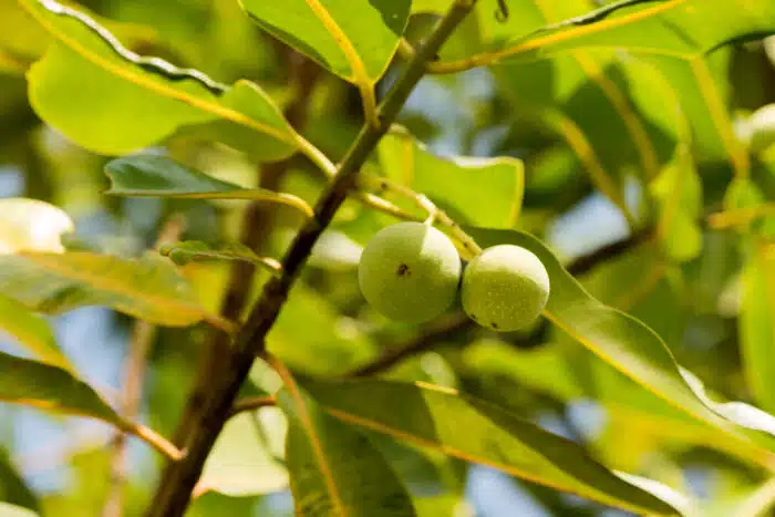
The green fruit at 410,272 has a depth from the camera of 45 centimeters.
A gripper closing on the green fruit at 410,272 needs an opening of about 3 centimeters.
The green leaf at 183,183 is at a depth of 48 centimeters.
